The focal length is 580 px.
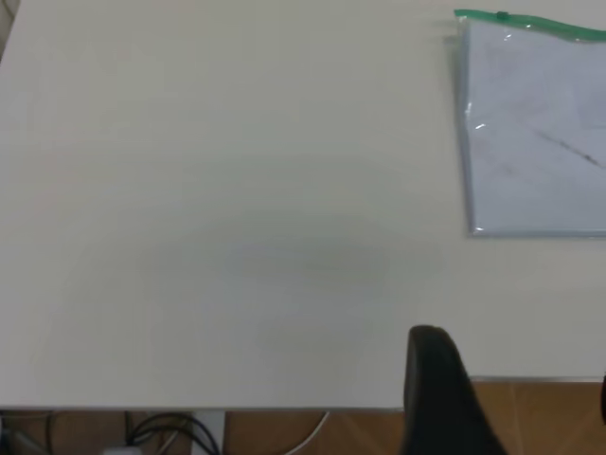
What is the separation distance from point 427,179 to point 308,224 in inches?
4.60

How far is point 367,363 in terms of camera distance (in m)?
0.45

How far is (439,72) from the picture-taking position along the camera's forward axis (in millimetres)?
577

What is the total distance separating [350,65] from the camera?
0.58 metres

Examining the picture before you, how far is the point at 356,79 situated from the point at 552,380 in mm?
325

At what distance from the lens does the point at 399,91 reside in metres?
0.57

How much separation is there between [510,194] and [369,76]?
0.591 ft

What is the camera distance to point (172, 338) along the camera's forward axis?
461mm

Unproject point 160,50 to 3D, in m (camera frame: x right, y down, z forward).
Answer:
(-0.150, -0.185, 0.589)

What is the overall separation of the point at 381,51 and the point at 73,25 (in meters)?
0.32

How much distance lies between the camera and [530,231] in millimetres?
499

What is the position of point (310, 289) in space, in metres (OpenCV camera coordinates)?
(0.001, 0.046, 0.479)

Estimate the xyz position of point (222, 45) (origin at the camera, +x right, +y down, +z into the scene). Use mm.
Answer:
(-89, -191, 591)

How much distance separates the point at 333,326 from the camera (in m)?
0.47

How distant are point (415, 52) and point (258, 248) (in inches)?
10.40

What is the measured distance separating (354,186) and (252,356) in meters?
0.18

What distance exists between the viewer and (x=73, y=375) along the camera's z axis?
448 mm

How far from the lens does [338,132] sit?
54.7 centimetres
